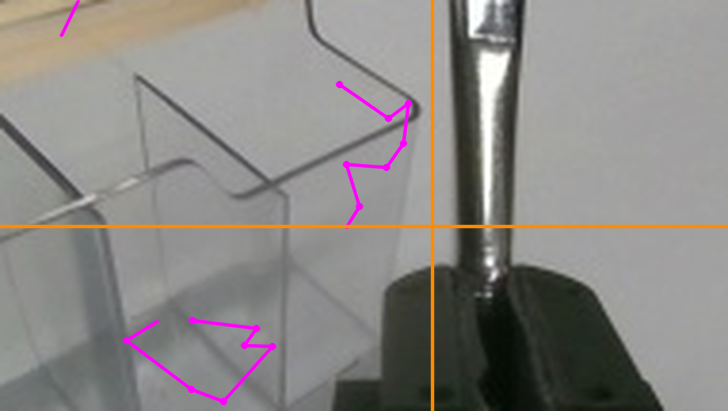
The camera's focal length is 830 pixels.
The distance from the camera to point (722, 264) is 29.5 cm.
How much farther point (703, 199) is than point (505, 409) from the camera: 23.3 cm.
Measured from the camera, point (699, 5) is 45.6 cm away.
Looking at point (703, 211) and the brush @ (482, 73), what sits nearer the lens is the brush @ (482, 73).
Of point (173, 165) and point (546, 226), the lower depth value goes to point (173, 165).
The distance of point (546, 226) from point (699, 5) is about 22.5 cm.
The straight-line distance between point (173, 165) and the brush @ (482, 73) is 7.5 cm.
